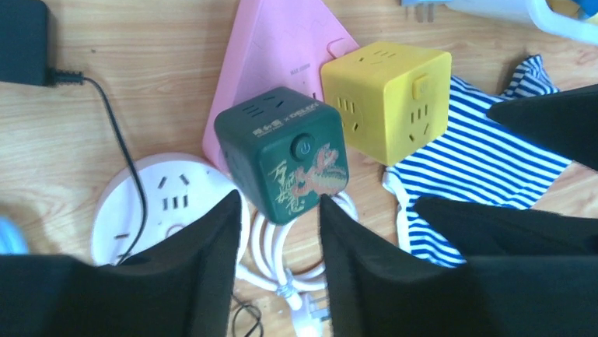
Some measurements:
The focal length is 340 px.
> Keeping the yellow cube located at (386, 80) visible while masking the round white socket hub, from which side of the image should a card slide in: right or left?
left
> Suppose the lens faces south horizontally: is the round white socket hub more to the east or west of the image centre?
east
